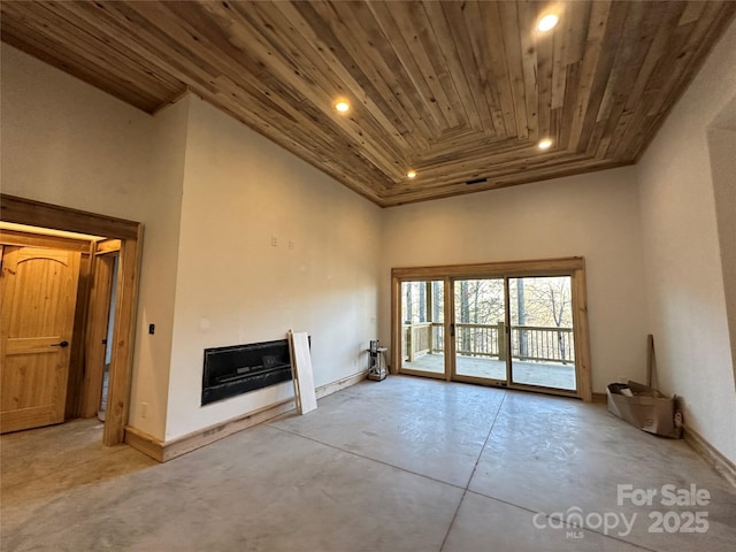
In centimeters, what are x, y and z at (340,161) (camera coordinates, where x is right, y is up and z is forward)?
(-40, 169, 444)

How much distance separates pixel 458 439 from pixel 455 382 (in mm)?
2483

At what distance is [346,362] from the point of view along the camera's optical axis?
17.1 feet

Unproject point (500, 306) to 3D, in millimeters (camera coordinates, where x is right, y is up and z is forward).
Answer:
(2383, -547, 5402)

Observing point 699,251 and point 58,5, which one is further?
point 699,251

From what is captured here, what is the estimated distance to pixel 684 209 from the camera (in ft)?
10.0

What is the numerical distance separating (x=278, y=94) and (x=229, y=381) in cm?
305

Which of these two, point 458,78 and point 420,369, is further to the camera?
point 420,369

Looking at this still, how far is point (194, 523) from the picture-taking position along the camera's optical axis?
1937 millimetres

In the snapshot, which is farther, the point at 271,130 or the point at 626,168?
the point at 626,168

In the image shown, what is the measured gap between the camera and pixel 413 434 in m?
3.30

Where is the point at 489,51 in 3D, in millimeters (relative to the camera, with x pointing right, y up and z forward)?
(991, 1837, 2461)

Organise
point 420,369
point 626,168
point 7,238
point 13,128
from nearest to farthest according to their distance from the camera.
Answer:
point 13,128 < point 7,238 < point 626,168 < point 420,369

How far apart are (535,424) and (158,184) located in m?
5.04

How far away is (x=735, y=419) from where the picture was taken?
2383 mm

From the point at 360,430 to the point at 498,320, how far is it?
3345 millimetres

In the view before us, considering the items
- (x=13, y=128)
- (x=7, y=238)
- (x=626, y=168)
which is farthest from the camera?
(x=626, y=168)

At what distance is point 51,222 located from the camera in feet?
8.77

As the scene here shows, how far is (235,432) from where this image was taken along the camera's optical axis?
331cm

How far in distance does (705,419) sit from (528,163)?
355cm

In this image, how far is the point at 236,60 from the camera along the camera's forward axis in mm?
2584

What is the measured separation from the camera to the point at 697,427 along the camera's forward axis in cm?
298

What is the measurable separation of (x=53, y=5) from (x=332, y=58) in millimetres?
1953
